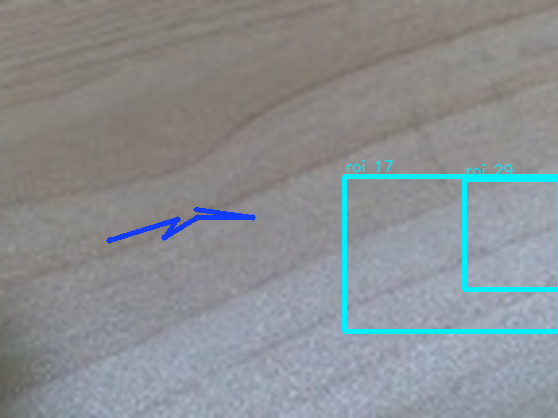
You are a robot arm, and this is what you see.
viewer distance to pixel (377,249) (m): 0.106
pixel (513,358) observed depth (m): 0.100
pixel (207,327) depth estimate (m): 0.101
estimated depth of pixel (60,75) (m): 0.117
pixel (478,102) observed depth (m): 0.115
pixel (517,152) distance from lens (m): 0.111
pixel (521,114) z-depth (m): 0.114
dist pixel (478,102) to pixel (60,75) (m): 0.058
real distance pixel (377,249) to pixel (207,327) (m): 0.023
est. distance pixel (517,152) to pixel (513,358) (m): 0.028
